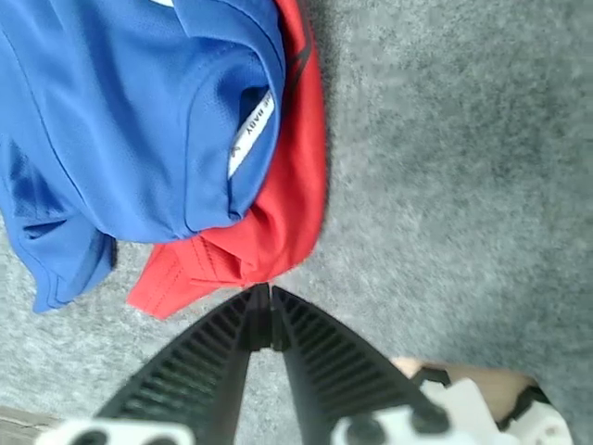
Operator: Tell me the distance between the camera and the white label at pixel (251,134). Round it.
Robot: 19 centimetres
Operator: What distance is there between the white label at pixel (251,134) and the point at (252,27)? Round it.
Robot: 4 centimetres
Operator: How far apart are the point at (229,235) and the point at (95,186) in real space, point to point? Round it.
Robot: 7 centimetres
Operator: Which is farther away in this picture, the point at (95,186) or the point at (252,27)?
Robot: The point at (95,186)
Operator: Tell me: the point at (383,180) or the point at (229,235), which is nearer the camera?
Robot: The point at (229,235)
